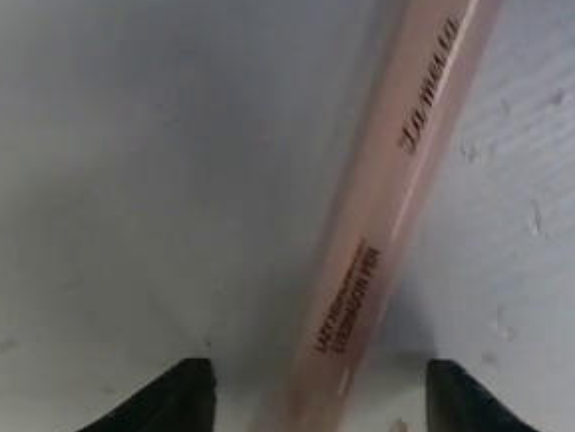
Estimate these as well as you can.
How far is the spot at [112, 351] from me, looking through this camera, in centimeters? 14.9 cm.
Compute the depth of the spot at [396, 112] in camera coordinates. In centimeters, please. 12.3 cm.
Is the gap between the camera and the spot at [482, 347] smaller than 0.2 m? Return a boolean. True
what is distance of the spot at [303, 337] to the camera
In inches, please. 5.7 in.
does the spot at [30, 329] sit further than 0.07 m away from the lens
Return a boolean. True
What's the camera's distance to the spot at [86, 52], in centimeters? 12.5 cm.
